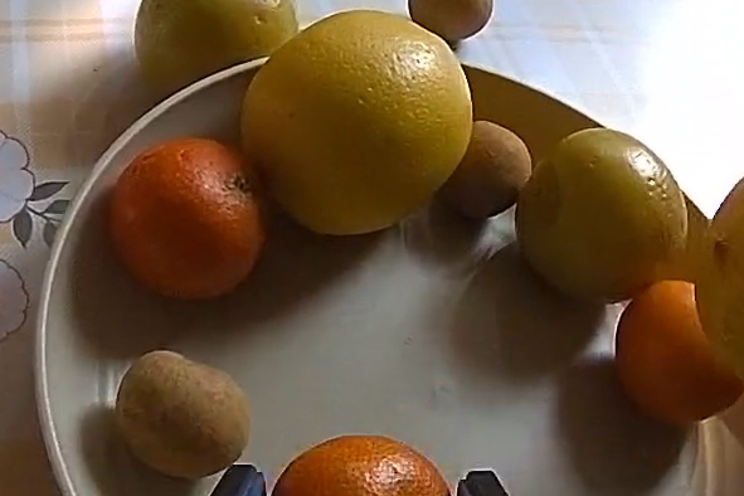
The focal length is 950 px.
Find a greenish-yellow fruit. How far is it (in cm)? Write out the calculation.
Position in the image: (598, 213)
Edges: (601, 127), (604, 302)
Size in the image = sqrt((604 - 601)^2 + (302 - 127)^2) = 175 px
Physical size ≈ 4.7 cm
Distance = focal length * physical size / size in the image = 950 * 4.7 / 175 = 25.5 cm
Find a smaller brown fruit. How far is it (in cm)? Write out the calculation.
Position in the image: (480, 168)
Edges: (466, 220), (512, 132)
Size in the image = sqrt((512 - 466)^2 + (220 - 132)^2) = 99 px
Physical size ≈ 2.8 cm
Distance = focal length * physical size / size in the image = 950 * 2.8 / 99 = 26.9 cm
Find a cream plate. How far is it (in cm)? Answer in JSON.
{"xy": [373, 346], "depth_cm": 23.7}
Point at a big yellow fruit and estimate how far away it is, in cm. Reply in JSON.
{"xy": [356, 121], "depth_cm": 21.8}
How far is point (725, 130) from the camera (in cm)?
34.0
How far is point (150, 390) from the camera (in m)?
0.19
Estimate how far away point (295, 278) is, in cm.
24.1
